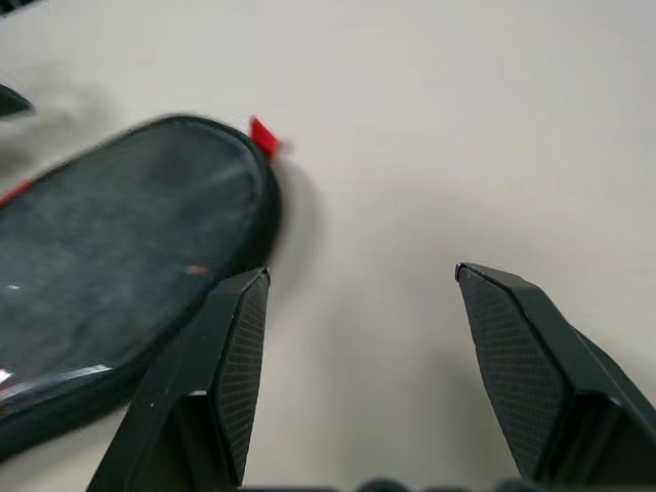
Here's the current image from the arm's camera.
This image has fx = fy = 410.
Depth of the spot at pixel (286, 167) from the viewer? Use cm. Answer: 21.3 cm
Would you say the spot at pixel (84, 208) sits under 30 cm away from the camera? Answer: Yes
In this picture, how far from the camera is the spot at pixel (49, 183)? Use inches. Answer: 9.1 in
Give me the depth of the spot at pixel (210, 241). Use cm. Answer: 17.2 cm
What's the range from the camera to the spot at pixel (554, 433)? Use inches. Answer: 2.4 in
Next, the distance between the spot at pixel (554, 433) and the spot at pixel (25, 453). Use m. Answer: 0.183 m
